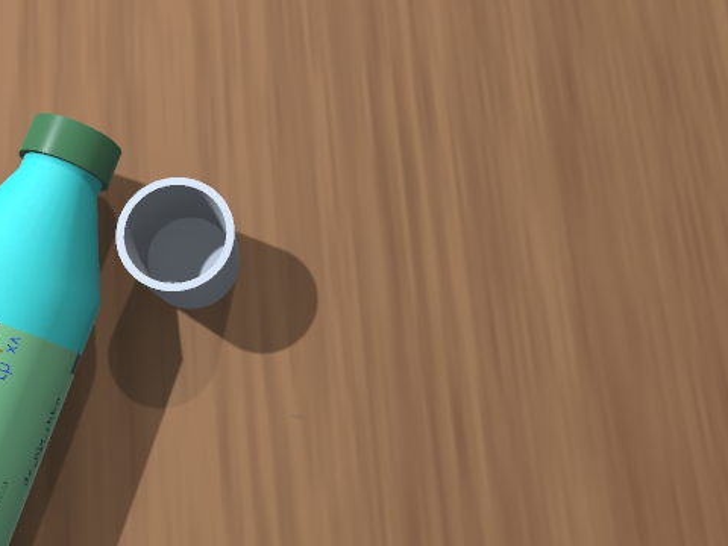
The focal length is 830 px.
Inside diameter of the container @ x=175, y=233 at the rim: 1.2 inches
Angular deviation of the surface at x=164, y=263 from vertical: 90°
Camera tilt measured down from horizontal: 76°
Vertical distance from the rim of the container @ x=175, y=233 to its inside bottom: 1.1 inches
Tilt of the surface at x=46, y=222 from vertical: 56°
